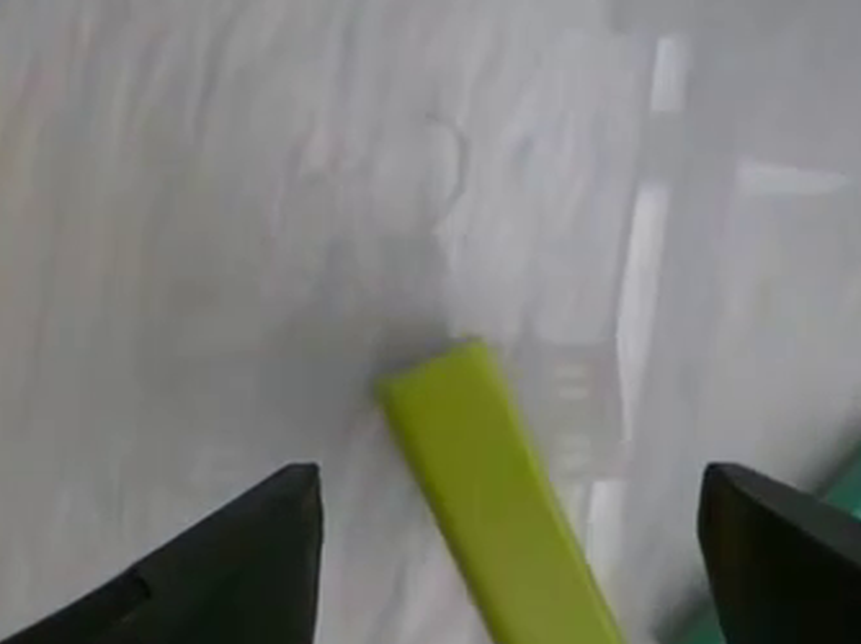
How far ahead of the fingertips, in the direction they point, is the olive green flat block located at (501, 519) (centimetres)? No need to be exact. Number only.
5
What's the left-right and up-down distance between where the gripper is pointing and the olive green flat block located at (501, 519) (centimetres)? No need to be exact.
right: 1, down: 3
